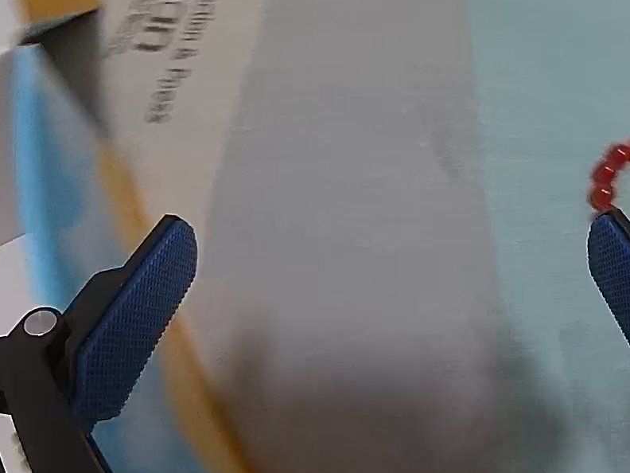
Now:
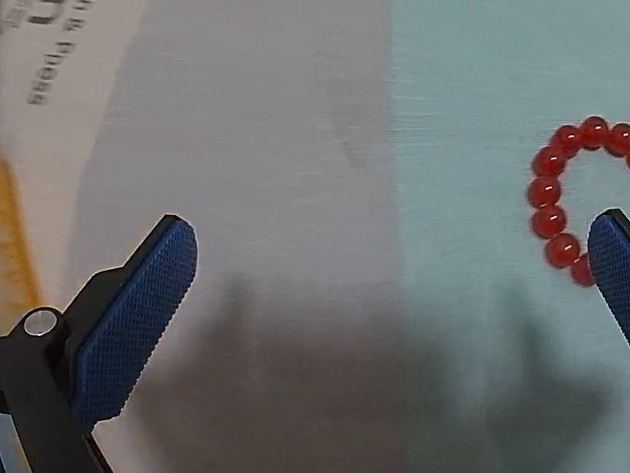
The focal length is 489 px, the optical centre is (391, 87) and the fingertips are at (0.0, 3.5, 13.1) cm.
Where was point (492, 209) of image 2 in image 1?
[562, 212]
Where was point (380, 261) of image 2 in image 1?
[477, 257]
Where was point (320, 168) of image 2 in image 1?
[422, 179]
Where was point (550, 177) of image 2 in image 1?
[605, 184]
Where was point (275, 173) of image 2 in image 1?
[383, 184]
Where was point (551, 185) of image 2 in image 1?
[607, 189]
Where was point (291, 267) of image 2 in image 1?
[398, 263]
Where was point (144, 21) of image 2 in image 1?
[256, 52]
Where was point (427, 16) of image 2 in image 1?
[500, 54]
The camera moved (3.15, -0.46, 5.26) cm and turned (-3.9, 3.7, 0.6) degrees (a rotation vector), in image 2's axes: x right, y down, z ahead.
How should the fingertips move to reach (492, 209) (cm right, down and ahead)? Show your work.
In image 1: (562, 212)
Lens distortion: too large to triangulate
Depth by eye ≈ 19.4 cm
Right of the camera ≈ 4.2 cm
Down from the camera ≈ 5.0 cm
Offset = (right, down, depth) - fingertips = (4.2, 5.0, 19.4) - (0.0, 3.5, 13.1) = (4.2, 1.5, 6.3) cm
If I closed now, would that point be between the fingertips? no
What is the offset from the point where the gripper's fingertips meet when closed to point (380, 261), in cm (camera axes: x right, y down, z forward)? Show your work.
In image 1: (477, 257)
Lens distortion: too large to triangulate
Depth by eye ≈ 18.1 cm
Right of the camera ≈ -0.4 cm
Down from the camera ≈ 6.7 cm
Offset = (right, down, depth) - fingertips = (-0.4, 6.7, 18.1) - (0.0, 3.5, 13.1) = (-0.4, 3.2, 5.0) cm
If I closed now, would that point be between the fingertips? no
